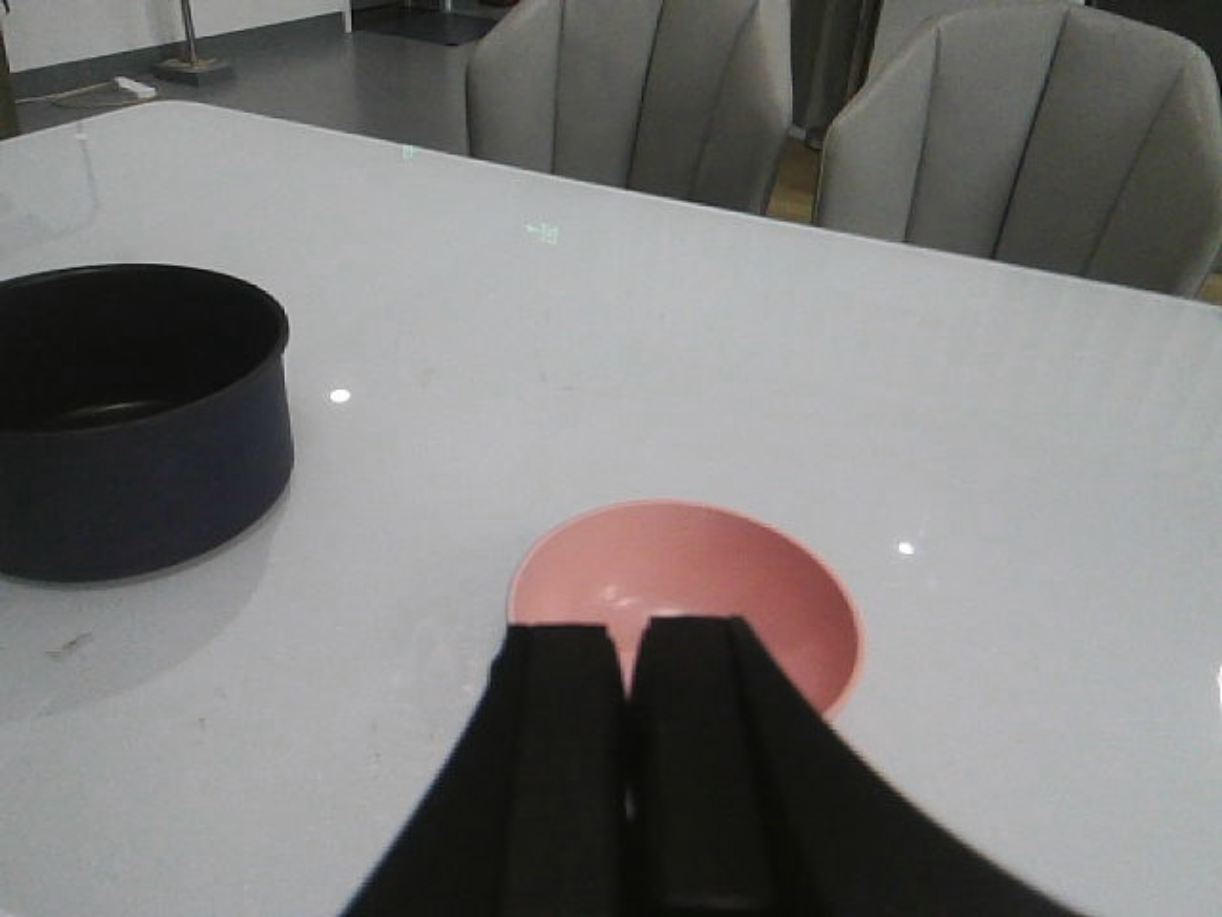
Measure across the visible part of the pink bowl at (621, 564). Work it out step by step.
Physical span ≈ 13.1 cm
Edges: (519, 572), (858, 624)
Apparent span = √((858 − 519)² + (624 − 572)²) = 343 px
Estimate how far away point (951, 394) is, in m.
0.628
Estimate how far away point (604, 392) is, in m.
0.597
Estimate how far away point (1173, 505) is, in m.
0.539
